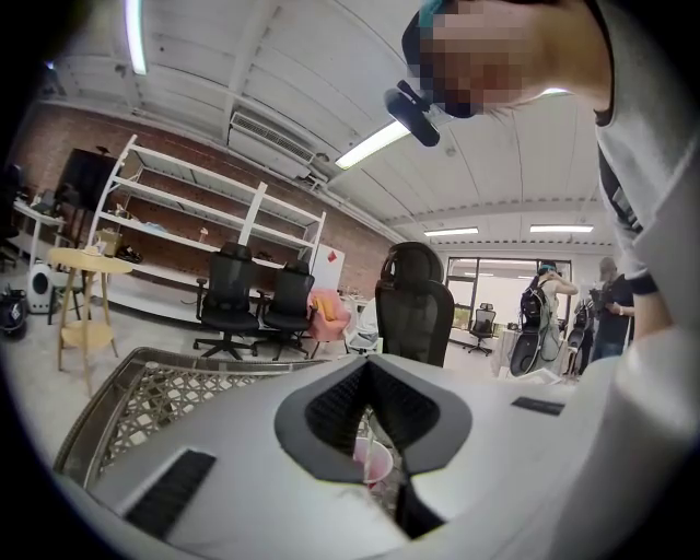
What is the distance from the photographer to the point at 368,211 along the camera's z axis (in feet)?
11.201

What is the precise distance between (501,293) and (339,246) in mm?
3498

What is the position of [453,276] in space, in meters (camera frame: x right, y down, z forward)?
(2.220, -0.013, 3.522)

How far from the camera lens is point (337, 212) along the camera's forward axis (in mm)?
2888

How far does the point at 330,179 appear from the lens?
2.306m

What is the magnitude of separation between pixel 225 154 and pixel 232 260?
1.711 meters

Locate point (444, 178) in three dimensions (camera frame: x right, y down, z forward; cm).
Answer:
(120.4, -136.7, 193.5)

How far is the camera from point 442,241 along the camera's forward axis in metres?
3.764

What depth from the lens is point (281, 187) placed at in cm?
218.9

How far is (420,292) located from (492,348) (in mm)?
3673

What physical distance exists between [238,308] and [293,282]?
0.640 meters

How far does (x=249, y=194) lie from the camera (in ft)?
5.195

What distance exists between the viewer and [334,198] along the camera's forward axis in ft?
8.473

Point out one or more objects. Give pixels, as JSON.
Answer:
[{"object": "cup", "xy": [374, 464]}]

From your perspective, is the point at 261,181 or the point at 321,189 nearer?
the point at 261,181

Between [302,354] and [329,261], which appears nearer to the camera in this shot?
[302,354]

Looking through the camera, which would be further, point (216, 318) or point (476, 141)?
point (476, 141)

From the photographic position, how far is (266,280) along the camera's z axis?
206.2cm
